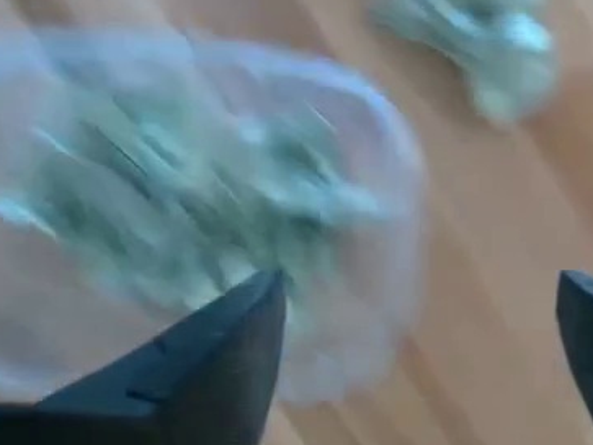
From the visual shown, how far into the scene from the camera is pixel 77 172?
0.199 meters

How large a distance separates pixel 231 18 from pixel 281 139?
0.049 meters

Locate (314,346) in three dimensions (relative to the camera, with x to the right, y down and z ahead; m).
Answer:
(0.007, 0.045, 0.198)

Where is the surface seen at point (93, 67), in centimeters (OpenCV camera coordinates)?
(-7.2, -5.6, 20.2)

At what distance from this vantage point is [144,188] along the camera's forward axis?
19.6 centimetres

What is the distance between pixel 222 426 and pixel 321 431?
5.09 inches

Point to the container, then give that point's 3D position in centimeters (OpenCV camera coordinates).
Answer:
(141, 206), at (-5.3, -0.6, 19.5)

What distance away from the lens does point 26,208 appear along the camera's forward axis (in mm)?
200

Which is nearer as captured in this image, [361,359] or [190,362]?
[190,362]

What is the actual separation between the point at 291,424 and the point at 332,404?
16 mm

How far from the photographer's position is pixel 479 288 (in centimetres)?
19.1

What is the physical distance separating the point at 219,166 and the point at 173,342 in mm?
125

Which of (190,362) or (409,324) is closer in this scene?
(190,362)

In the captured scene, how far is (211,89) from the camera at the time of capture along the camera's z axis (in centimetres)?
19.8

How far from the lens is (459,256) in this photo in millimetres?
192

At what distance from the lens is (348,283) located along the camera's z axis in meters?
0.196

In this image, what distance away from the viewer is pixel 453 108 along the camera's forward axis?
19.1 centimetres

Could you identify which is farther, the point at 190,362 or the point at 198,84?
the point at 198,84
